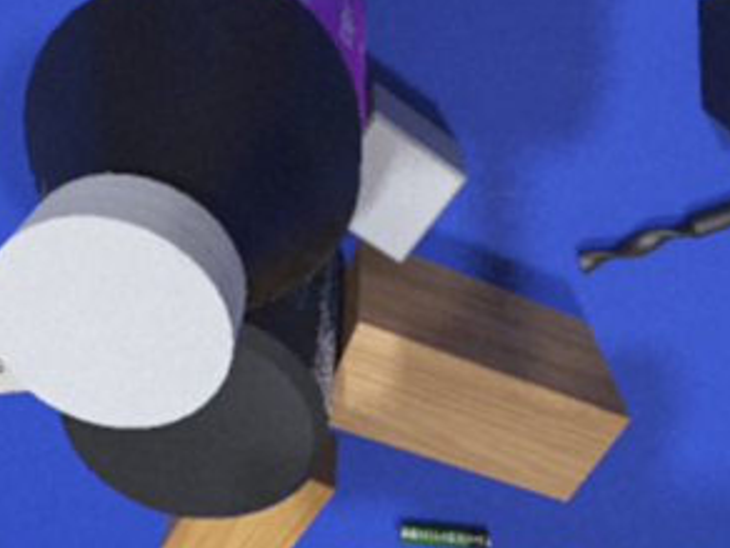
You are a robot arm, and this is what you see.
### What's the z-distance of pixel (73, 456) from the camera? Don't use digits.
Thirty-five centimetres

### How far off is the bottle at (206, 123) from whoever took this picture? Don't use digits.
Twelve centimetres

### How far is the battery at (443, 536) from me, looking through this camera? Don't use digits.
Thirty-six centimetres

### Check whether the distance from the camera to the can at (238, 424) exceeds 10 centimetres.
Yes

